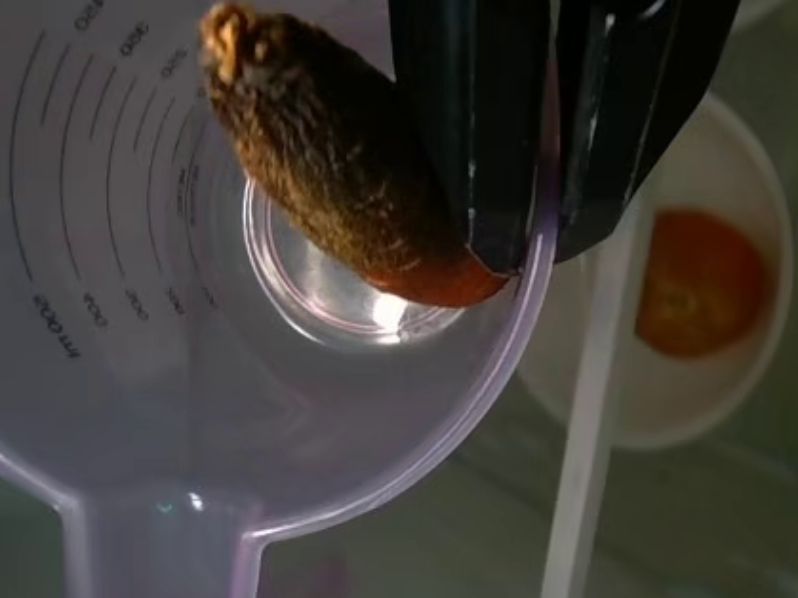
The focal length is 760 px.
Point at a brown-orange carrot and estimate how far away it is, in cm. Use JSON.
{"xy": [326, 149], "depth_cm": 8.4}
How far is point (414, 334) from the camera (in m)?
0.15
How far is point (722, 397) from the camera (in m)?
0.33
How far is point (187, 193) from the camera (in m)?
0.15
